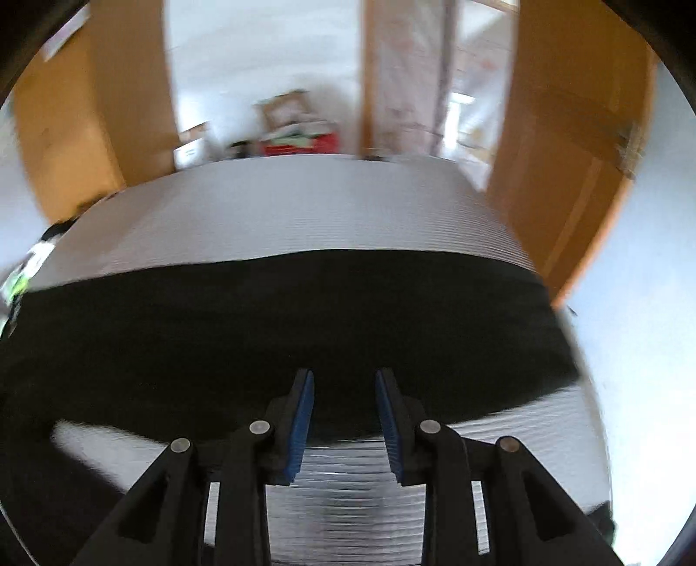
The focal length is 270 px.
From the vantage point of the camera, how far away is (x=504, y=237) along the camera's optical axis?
27.0 cm

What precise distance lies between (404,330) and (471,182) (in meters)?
0.329

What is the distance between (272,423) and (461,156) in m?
1.807

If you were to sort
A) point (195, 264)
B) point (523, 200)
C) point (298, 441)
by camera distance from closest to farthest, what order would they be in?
point (298, 441)
point (195, 264)
point (523, 200)

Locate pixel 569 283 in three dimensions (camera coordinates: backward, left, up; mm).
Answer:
(-721, -817, 77)

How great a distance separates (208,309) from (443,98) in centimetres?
163.8

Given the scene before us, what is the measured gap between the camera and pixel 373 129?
107.7 cm

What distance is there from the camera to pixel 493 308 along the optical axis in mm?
199

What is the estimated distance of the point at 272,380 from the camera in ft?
0.528

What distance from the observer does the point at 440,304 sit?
20.1 centimetres

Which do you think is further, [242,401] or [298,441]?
[242,401]

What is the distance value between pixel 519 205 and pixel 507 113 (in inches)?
23.22

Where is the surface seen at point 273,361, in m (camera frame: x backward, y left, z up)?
(-0.169, 0.047, -0.037)

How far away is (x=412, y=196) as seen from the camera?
318 mm

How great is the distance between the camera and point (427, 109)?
3.878 feet

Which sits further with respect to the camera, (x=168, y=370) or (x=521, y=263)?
(x=521, y=263)

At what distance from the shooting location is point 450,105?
3.753ft

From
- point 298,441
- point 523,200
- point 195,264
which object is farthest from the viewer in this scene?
point 523,200

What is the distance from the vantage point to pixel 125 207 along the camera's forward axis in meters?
0.352

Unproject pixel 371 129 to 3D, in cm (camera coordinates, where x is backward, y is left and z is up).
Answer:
(-107.4, -12.3, 83.8)

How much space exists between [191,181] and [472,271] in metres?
0.462

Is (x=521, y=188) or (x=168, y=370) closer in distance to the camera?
(x=168, y=370)

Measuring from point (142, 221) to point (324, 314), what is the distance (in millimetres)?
339
